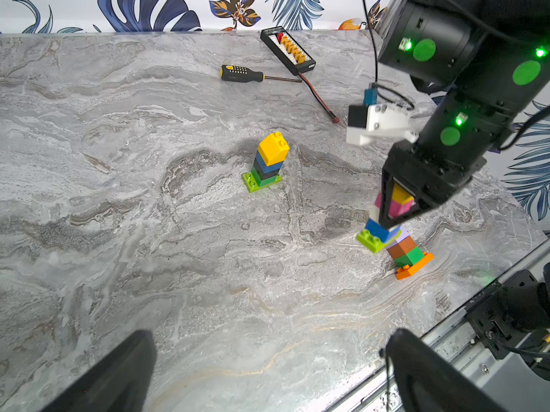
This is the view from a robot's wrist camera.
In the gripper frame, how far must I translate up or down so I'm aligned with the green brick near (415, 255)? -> down by 170 mm
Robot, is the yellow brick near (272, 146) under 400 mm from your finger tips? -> yes
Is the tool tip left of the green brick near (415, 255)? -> yes
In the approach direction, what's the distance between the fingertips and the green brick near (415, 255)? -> 267 mm
